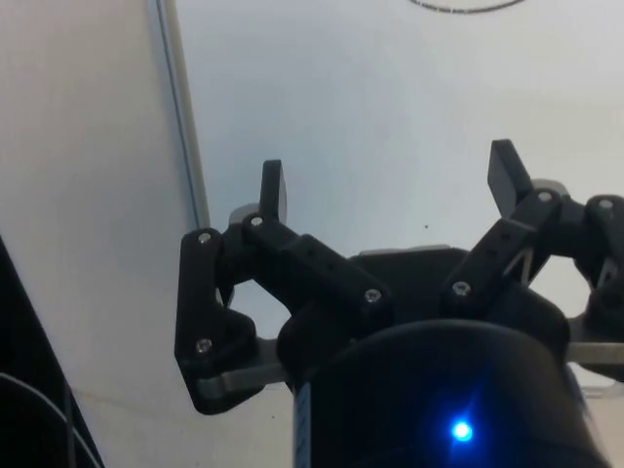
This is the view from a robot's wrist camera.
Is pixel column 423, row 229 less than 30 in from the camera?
yes

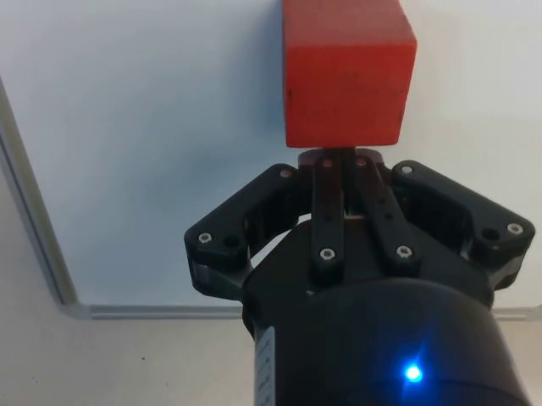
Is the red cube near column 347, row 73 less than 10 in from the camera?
yes

